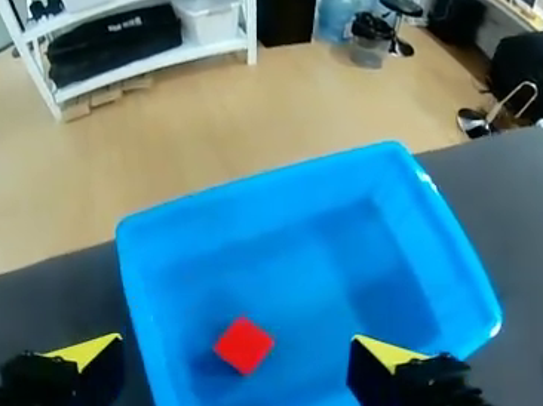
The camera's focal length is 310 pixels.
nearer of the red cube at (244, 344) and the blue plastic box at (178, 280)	The red cube
